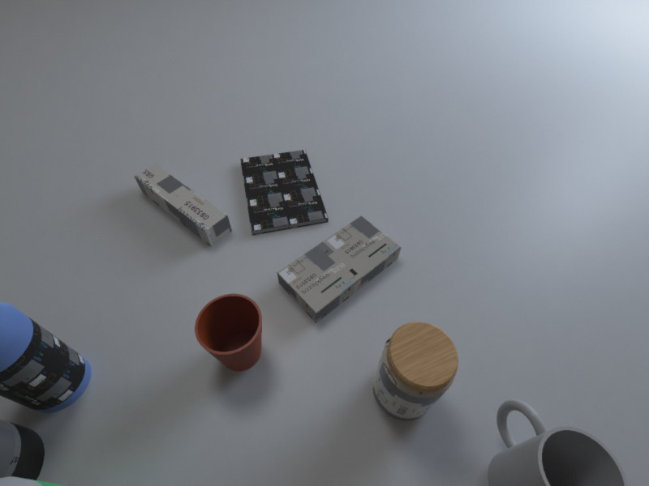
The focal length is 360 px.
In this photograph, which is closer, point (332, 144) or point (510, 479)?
point (510, 479)

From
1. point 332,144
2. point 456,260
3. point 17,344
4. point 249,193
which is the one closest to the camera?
point 17,344

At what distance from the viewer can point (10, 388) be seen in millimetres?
354

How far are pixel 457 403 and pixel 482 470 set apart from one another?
68 millimetres

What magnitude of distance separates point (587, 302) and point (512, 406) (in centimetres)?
26.3

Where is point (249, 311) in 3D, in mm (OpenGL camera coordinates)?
(-90, -82, -436)

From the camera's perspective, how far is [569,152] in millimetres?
731

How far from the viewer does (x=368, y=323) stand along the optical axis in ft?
1.62

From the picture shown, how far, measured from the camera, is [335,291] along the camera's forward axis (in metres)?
0.49

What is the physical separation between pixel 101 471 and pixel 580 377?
0.56 m

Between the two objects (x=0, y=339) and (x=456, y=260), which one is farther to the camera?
(x=456, y=260)

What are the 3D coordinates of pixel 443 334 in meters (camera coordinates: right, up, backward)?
(0.118, -0.091, -0.359)

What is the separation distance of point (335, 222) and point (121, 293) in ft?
1.11

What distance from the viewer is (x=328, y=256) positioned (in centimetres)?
52.6

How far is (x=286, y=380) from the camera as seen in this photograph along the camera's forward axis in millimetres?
446

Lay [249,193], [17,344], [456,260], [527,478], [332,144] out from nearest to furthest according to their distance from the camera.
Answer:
[527,478] → [17,344] → [456,260] → [249,193] → [332,144]

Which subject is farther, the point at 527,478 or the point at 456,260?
the point at 456,260

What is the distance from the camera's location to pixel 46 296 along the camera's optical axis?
514mm

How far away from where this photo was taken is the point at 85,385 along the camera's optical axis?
1.428 feet

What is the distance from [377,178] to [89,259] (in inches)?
19.52

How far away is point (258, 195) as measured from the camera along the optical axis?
2.064 feet

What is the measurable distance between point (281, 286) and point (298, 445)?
207 mm

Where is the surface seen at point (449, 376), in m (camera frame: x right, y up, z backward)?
(0.115, -0.123, -0.334)
